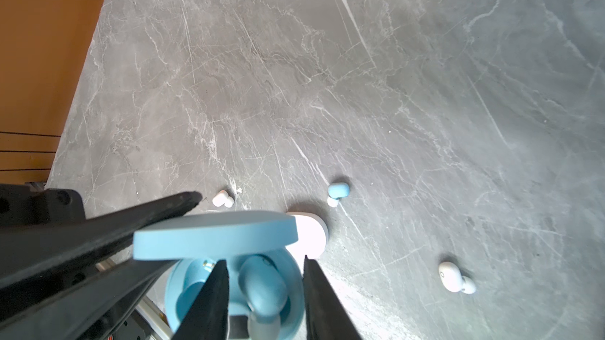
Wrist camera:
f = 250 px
On the wrist cam picture, the pale blue earbud at [263, 289] is away from where the fingers aim, vertically, by 0.005 meters down.
To line the gripper up with the open pale blue charging case at [185, 295], it needs to move 0.037 meters to the left.
In the end effector's frame, the open pale blue charging case at [185, 295]'s up/down displacement from the approach line is 0.022 meters down.
In the gripper's forward direction, the gap from the tips to the open pale blue charging case at [185, 295] measures 0.006 meters.
